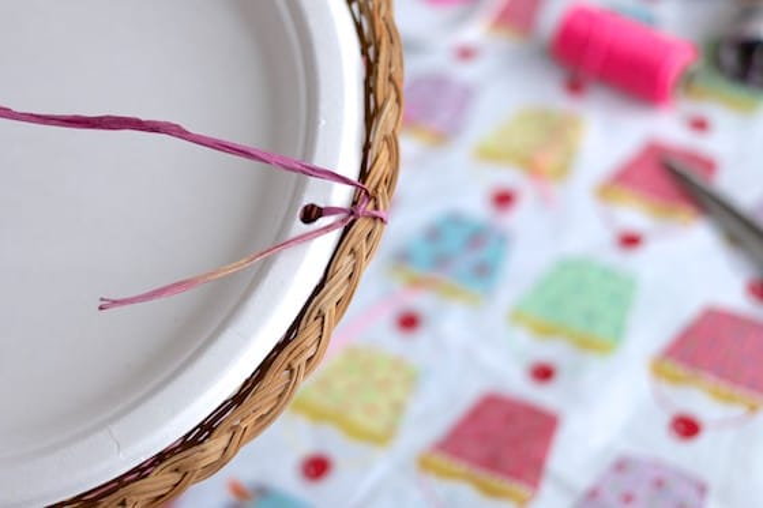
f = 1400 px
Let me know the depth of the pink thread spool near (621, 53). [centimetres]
48.5
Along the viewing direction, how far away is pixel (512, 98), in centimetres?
49.4
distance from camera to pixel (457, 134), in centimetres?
48.6
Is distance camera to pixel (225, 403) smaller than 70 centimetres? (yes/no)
yes
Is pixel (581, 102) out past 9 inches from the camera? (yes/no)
yes
